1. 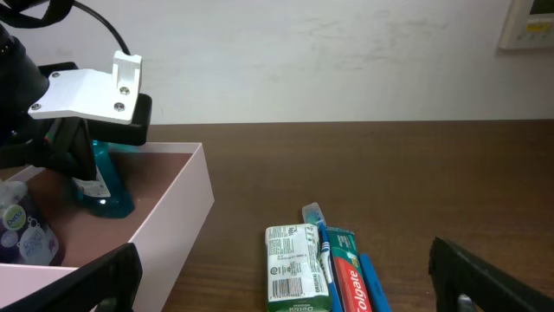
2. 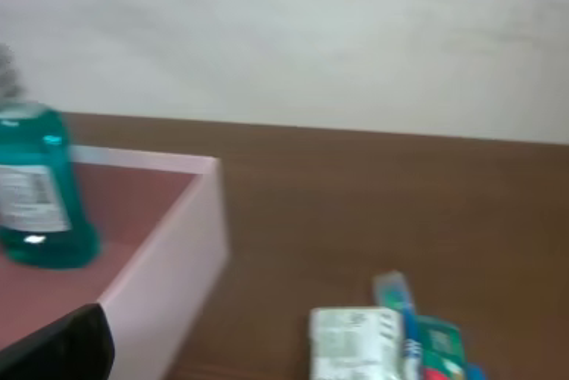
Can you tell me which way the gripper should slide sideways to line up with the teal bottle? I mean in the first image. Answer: Left
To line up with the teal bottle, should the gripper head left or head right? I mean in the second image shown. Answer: Left
